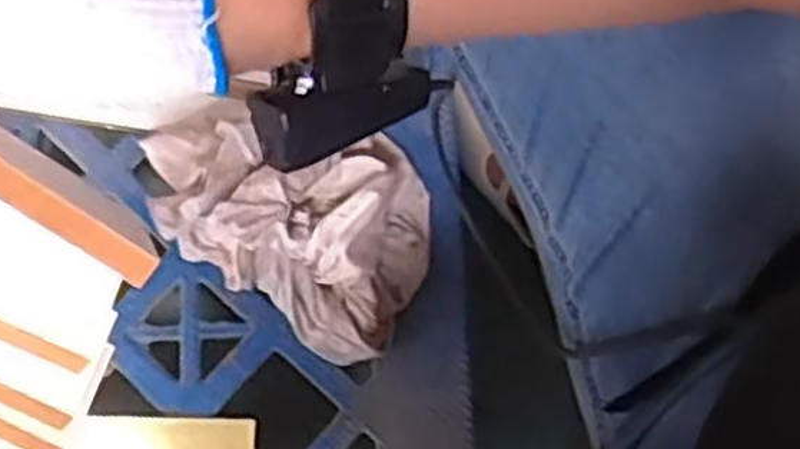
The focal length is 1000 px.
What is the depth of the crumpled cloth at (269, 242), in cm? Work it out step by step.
Endpoints: (139, 140), (394, 326)
Physical size ≈ 21.5 cm
Size in pixels = √((394 − 139)² + (326 − 140)²) = 316 px
Distance from the camera = focal length × physical size ÷ size in pixels = 1000 × 21.5 ÷ 316 = 68.0 cm
